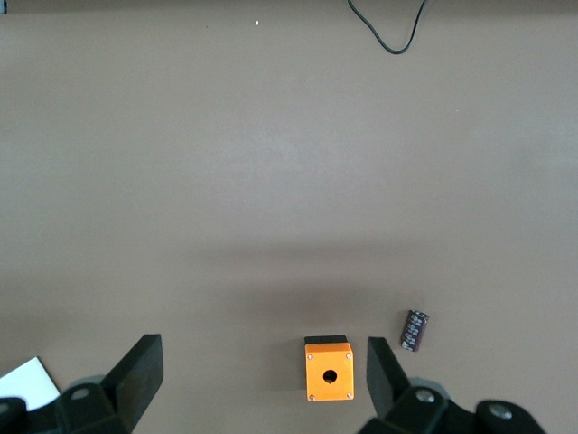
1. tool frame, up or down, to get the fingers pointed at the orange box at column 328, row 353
Down.
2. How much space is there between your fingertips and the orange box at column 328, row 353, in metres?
0.405 metres.
